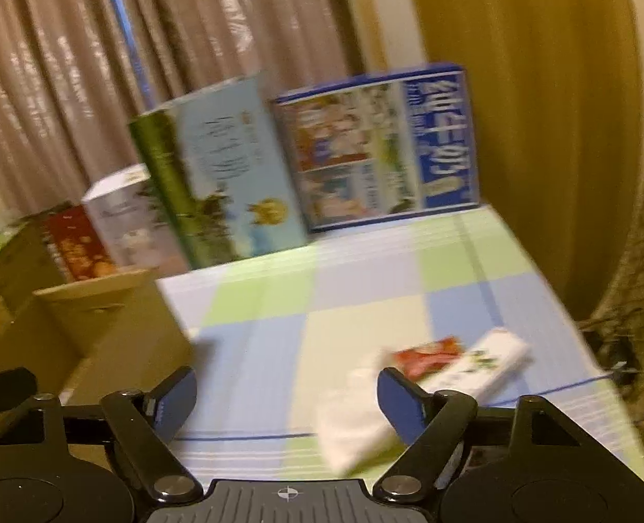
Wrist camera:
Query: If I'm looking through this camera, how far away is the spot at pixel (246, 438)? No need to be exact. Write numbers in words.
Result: three hundred thirty-seven millimetres
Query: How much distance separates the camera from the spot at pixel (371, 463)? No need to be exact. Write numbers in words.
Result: two hundred ninety millimetres
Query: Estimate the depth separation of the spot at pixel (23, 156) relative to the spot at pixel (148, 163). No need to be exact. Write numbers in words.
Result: nine hundred three millimetres
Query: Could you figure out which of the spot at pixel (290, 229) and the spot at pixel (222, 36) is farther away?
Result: the spot at pixel (222, 36)
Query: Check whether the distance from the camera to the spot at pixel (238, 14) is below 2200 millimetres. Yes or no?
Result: yes
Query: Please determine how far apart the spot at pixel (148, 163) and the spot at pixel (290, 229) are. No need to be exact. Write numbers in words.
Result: two hundred forty-two millimetres
